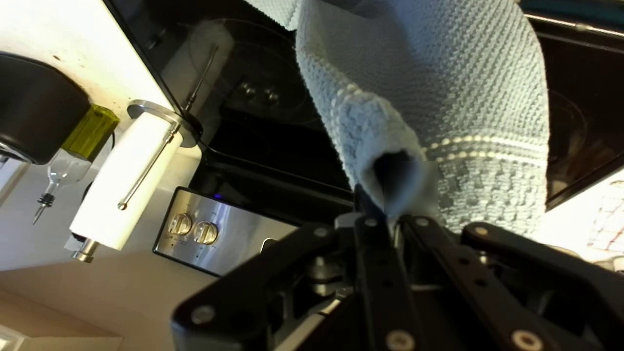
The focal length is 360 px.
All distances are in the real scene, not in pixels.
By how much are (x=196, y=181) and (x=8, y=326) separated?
44.9cm

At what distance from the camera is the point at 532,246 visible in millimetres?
112

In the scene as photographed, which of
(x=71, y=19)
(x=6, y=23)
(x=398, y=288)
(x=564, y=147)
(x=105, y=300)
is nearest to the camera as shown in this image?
(x=398, y=288)

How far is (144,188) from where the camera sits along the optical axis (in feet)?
2.449

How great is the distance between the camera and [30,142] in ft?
2.398

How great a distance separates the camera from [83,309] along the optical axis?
33.57 inches

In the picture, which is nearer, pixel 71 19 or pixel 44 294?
pixel 71 19

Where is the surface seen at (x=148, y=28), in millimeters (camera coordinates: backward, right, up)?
(-540, -250, 224)

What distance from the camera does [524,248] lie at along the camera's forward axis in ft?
0.360

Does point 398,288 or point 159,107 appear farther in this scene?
point 159,107

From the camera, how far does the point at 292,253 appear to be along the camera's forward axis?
4.26 inches

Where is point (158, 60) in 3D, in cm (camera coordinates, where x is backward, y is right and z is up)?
(-61.2, -26.7, 19.8)

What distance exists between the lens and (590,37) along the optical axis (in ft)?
1.095

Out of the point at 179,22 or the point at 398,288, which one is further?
the point at 179,22

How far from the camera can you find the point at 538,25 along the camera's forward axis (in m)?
0.341

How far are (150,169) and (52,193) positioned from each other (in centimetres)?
25.7

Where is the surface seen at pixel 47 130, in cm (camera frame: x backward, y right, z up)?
(-75.8, -56.4, 9.6)

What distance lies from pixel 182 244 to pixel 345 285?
2.501ft

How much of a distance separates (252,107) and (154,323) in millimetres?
561

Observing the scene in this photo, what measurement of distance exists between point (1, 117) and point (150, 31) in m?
0.406

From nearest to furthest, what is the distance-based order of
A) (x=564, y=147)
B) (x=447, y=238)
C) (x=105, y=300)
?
(x=447, y=238)
(x=564, y=147)
(x=105, y=300)

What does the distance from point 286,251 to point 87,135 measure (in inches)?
36.41

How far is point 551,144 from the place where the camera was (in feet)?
1.561
